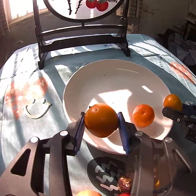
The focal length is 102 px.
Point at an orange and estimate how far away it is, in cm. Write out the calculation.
Pixel: (101, 119)
Opposite edges: (89, 131), (112, 108)
Span in pixels = √((112 − 89)² + (131 − 108)²) = 33 px
True span ≈ 3.5 cm
Depth = focal length × true span ÷ span in pixels = 102 × 3.5 ÷ 33 = 10.8 cm
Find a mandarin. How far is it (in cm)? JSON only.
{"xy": [143, 114], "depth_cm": 17.2}
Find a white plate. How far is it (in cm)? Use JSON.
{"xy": [134, 69], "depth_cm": 29.3}
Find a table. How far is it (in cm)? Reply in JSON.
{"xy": [18, 115], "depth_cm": 18.0}
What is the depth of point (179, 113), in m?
0.125
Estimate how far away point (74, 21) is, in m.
0.307
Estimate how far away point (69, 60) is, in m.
0.336
